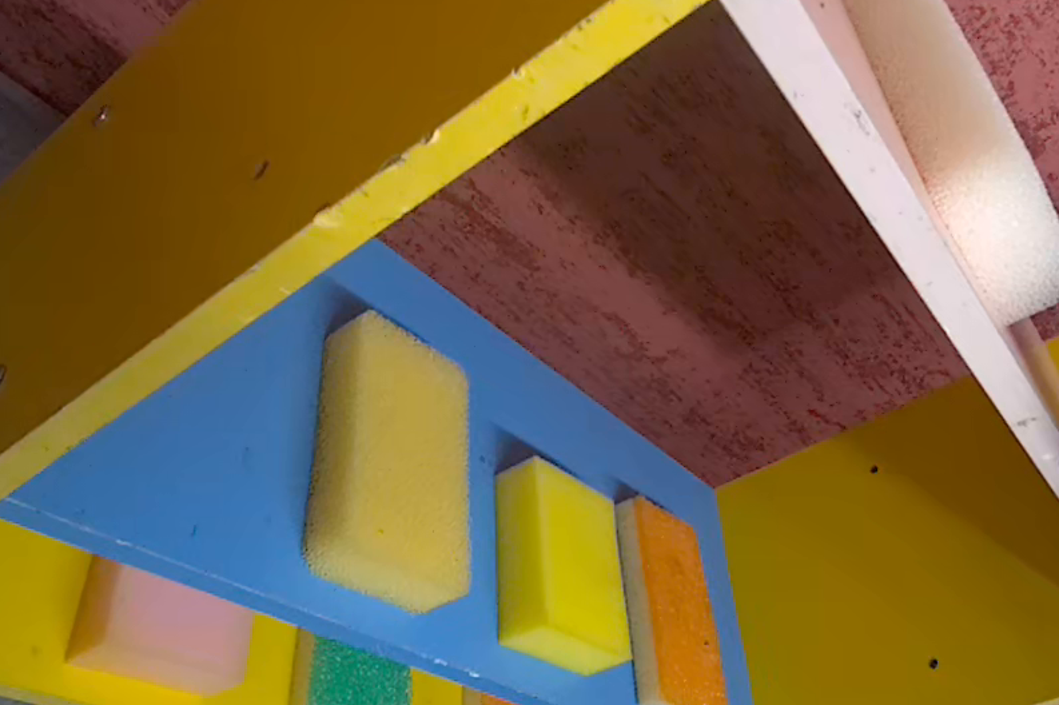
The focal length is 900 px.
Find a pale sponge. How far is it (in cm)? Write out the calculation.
Location: (389, 545)
Edges: (387, 319), (387, 601)
Span in pixels = 601 - 319 = 282 px
Real span ≈ 11.7 cm
Depth = focal length · real span / span in pixels = 900 · 11.7 / 282 = 37.3 cm
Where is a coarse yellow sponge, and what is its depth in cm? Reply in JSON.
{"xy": [558, 517], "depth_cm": 46.2}
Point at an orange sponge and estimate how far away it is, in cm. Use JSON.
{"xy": [656, 540], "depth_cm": 56.1}
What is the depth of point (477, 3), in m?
0.207
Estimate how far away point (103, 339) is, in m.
0.252
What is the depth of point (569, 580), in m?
0.446
